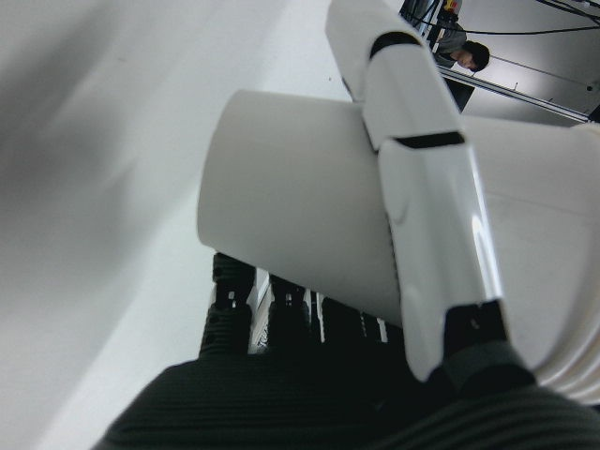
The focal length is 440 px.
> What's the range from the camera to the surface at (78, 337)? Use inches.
Its depth is about 8.1 in.
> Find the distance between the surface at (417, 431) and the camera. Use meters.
Roughly 0.070 m from the viewpoint.
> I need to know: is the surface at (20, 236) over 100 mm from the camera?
yep
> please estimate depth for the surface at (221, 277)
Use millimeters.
149 mm from the camera.
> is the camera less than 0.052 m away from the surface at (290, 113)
nope
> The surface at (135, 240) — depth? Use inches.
It's roughly 8.7 in from the lens.
